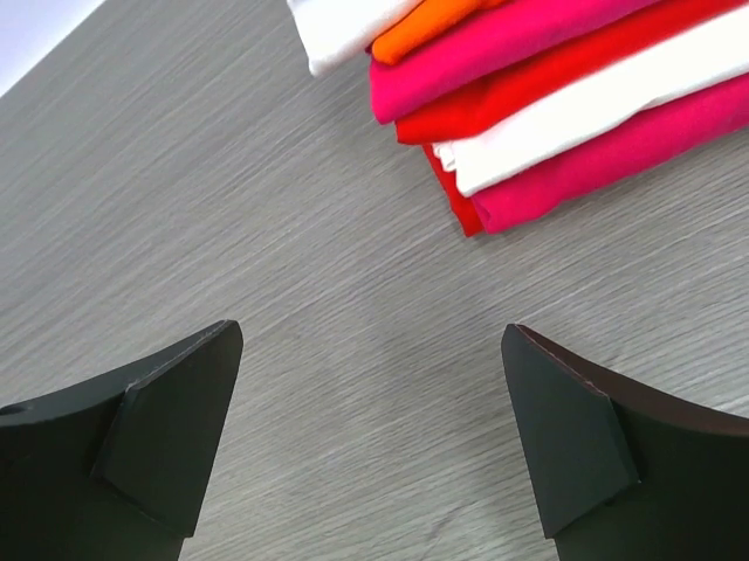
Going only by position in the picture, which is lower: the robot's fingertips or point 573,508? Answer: point 573,508
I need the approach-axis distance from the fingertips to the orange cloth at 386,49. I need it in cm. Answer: 8.9 centimeters
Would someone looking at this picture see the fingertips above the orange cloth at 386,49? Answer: no
